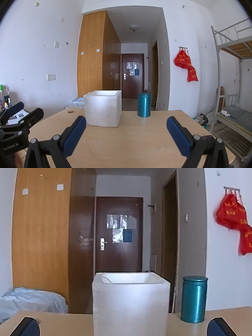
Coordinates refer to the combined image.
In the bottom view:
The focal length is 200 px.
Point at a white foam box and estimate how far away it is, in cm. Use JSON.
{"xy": [131, 311], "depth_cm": 43.5}
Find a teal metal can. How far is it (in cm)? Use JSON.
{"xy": [193, 299], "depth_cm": 60.1}
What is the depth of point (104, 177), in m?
4.200
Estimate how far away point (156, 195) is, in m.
3.656
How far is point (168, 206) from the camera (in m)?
3.108
